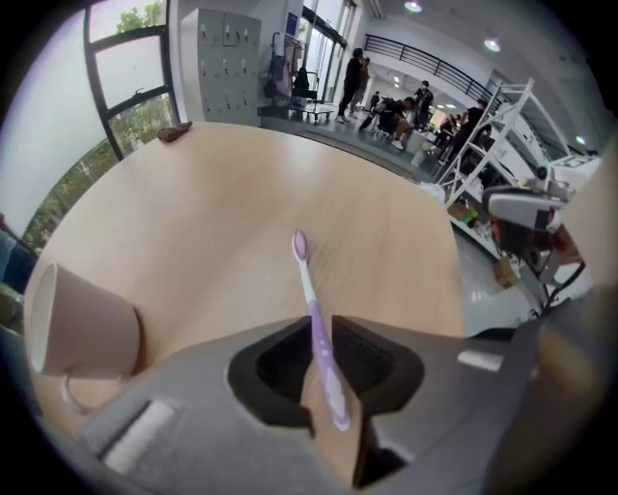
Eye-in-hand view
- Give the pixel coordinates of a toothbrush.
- (307, 291)
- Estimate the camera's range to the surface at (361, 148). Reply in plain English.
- 189.4 centimetres from the camera.
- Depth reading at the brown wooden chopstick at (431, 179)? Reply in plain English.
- There isn't a brown wooden chopstick in this view.
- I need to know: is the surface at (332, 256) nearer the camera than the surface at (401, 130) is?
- Yes
